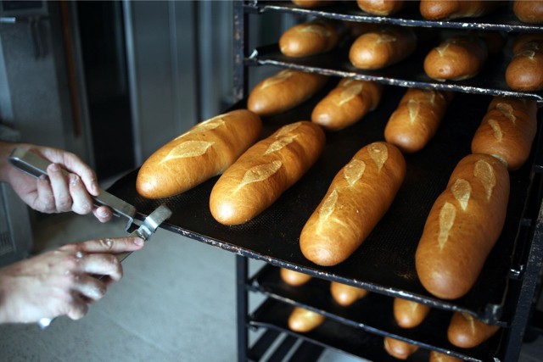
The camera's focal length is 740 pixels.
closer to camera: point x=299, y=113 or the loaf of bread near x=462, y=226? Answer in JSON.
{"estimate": "loaf of bread near x=462, y=226"}
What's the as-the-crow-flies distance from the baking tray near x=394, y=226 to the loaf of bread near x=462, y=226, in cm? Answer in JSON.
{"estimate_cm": 10.7}
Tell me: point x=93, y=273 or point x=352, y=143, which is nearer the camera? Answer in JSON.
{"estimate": "point x=93, y=273"}
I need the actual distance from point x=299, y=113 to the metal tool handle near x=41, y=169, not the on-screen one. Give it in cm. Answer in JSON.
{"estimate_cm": 51.8}
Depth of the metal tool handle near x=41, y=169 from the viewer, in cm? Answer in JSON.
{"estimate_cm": 99.3}
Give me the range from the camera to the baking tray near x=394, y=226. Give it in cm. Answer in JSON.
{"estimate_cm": 104.0}
